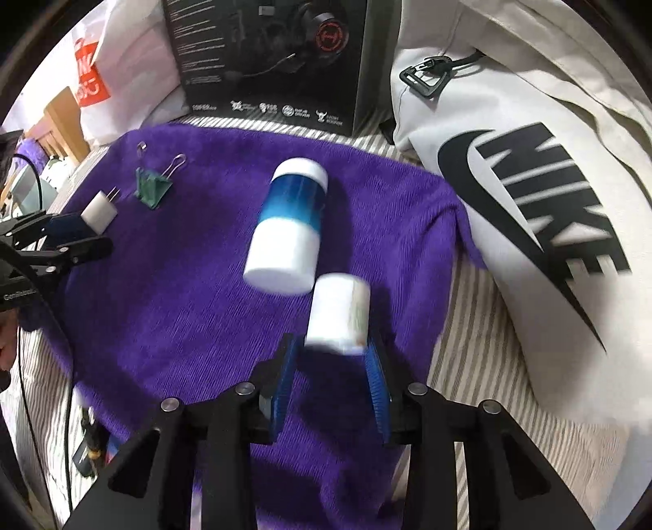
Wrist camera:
3D dist the blue-and-white bottle at pixel (291, 228) to the small white bottle at pixel (338, 314) (centimetres): 4.6
the grey Nike bag at pixel (529, 183) depth estimate (centimetres): 8.5
greater camera distance (the point at (289, 104), the blue-and-white bottle at pixel (291, 228)): point at (289, 104)
front-most of the point at (208, 389), the point at (157, 291): point at (208, 389)
